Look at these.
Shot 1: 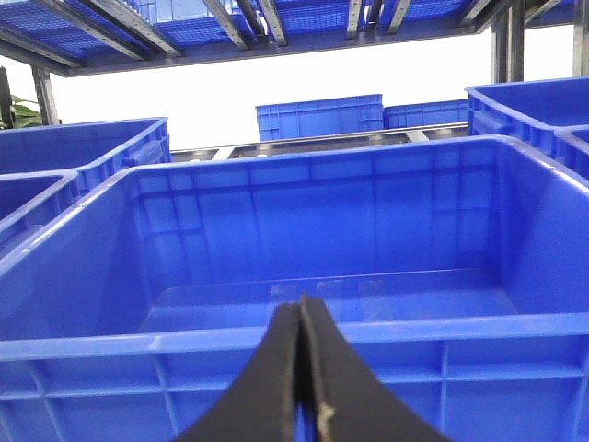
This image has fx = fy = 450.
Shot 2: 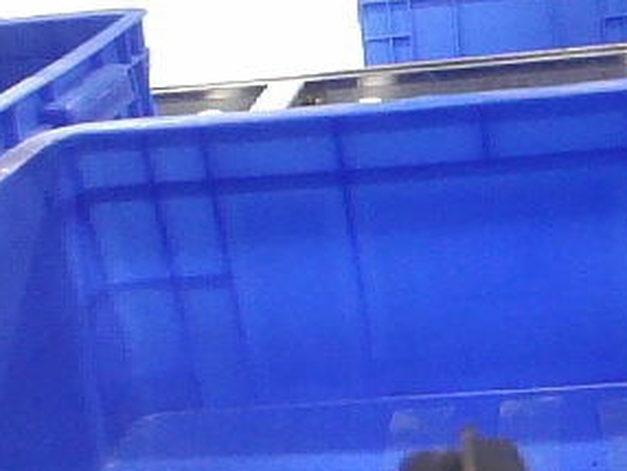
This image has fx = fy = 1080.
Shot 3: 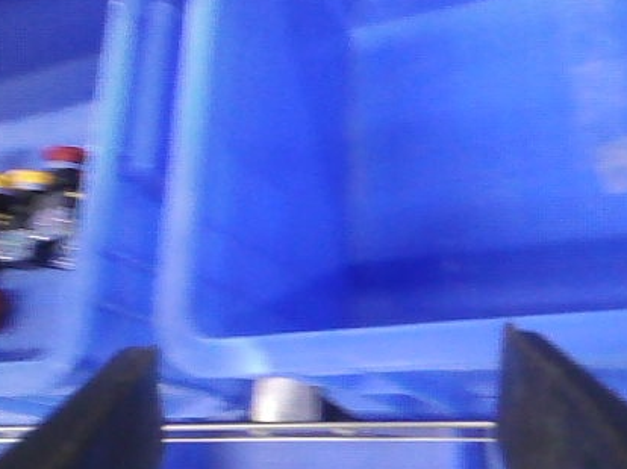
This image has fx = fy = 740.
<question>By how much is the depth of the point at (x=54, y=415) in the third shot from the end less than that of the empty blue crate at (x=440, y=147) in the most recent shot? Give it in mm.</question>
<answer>229</answer>
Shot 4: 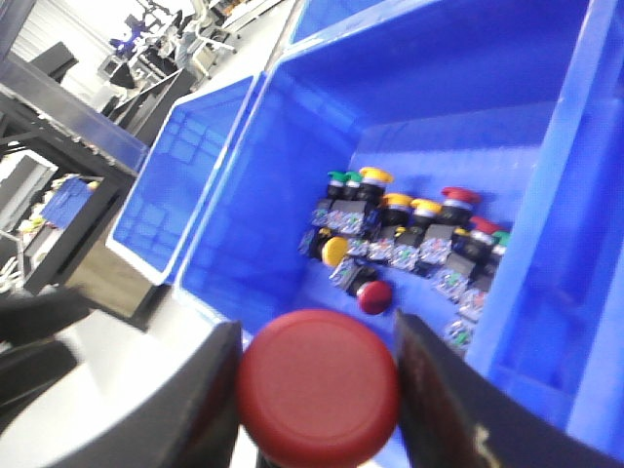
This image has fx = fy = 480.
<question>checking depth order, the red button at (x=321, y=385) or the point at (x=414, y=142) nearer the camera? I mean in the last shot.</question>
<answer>red button at (x=321, y=385)</answer>
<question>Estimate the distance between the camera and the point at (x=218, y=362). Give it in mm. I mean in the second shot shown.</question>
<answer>570</answer>
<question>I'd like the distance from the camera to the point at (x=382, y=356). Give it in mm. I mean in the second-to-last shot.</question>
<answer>264</answer>
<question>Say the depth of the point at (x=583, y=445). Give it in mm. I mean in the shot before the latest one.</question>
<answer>85</answer>
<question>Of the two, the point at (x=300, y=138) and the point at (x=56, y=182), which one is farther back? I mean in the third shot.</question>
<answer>point at (x=56, y=182)</answer>
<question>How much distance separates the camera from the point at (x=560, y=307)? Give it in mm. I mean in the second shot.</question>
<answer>526</answer>
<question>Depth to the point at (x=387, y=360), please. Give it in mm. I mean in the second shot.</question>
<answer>553</answer>
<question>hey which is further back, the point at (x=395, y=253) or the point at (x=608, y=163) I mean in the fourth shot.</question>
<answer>point at (x=395, y=253)</answer>
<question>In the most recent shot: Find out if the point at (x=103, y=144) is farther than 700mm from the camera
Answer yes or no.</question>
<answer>yes</answer>
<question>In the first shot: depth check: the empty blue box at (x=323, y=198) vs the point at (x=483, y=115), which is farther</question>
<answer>point at (x=483, y=115)</answer>
